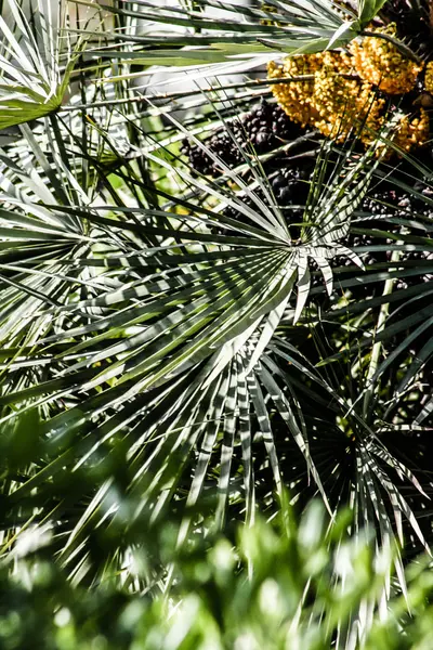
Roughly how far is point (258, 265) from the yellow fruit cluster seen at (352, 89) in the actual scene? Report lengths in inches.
About 10.6 inches.
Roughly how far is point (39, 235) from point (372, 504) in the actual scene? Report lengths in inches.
About 20.1 inches.
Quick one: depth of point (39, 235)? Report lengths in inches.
Its depth is about 50.8 inches.
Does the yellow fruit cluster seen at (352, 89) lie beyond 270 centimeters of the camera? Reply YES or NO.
NO
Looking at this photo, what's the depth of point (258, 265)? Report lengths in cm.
The camera is 120.0 centimeters from point (258, 265).
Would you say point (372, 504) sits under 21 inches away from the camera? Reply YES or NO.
NO
